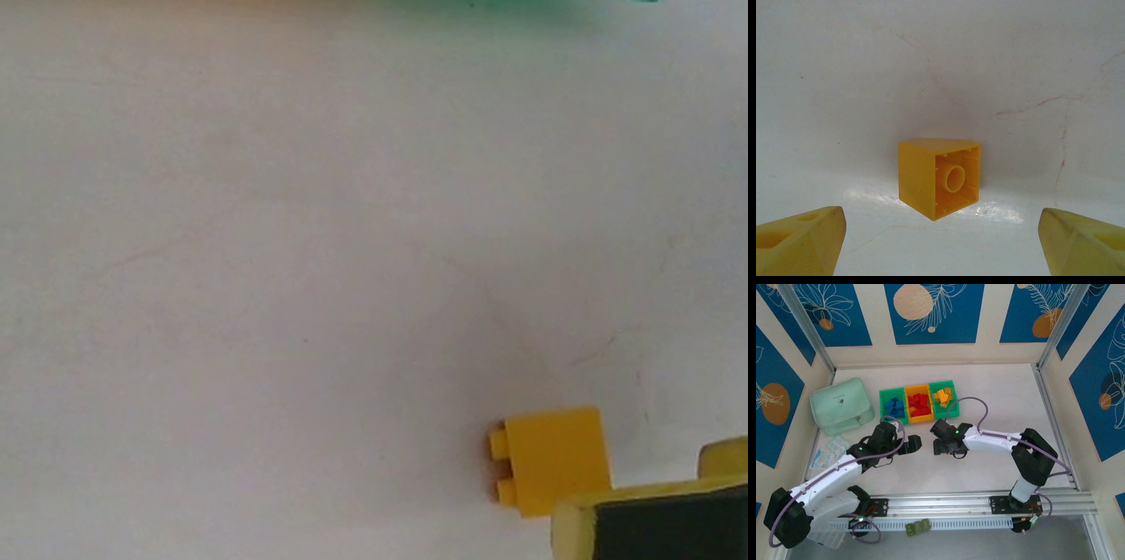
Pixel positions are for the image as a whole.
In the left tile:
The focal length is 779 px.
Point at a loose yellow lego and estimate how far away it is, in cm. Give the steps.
Position in the image: (553, 462)
Opposite edges: (505, 470), (606, 453)
Span in the image = sqrt((606 - 505)^2 + (470 - 453)^2) = 102 px
Physical span: about 3.3 cm
Depth = focal length * physical span / span in the image = 779 * 3.3 / 102 = 25.2 cm
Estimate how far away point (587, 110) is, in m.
0.296
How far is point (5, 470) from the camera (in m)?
0.176
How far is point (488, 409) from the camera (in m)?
0.255
